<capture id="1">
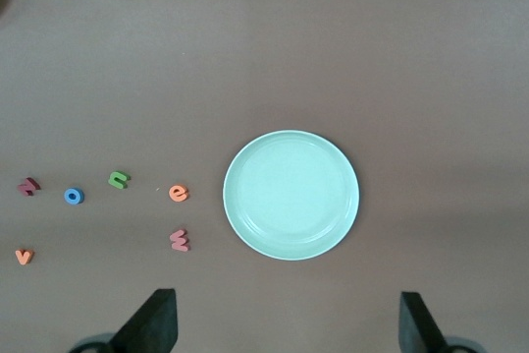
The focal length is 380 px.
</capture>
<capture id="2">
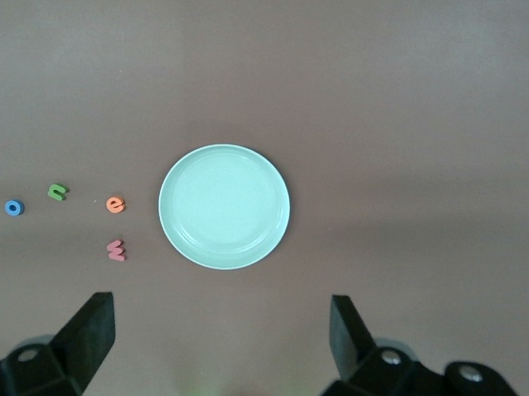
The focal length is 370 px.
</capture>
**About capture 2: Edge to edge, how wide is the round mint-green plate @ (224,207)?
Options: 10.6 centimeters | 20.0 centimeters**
20.0 centimeters

